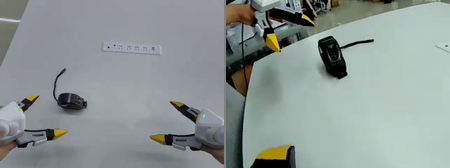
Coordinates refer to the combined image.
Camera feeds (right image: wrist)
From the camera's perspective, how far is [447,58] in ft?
1.142

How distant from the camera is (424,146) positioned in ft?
0.669

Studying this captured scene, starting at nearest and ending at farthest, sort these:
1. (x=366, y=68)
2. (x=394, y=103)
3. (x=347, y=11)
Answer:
(x=394, y=103), (x=366, y=68), (x=347, y=11)

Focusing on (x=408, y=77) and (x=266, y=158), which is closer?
(x=266, y=158)

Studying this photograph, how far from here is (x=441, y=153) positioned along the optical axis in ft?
0.600

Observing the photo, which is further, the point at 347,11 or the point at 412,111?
the point at 347,11

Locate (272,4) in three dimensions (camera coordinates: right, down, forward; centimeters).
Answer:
(-16.8, -17.8, 33.2)

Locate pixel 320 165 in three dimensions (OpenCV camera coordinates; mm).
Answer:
(-34, 126, 230)

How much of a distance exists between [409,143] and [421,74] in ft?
0.590

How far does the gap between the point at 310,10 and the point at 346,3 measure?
144.7cm

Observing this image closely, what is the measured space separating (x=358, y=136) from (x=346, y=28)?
541mm

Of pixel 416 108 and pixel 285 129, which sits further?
pixel 285 129

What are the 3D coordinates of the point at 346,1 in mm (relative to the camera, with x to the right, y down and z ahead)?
(174, -2863, 5153)

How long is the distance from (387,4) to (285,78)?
4153 mm

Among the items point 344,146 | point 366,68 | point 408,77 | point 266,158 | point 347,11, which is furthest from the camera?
point 347,11

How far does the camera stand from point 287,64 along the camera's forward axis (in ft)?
1.764

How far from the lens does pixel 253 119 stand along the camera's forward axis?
36.0cm

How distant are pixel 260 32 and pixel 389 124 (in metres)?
0.335

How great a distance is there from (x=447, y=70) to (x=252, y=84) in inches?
23.03

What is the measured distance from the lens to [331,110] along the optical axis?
31.9cm

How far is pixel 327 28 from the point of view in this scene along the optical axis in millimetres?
3125

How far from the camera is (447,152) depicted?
0.181 metres

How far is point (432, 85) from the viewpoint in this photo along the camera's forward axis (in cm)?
29.3
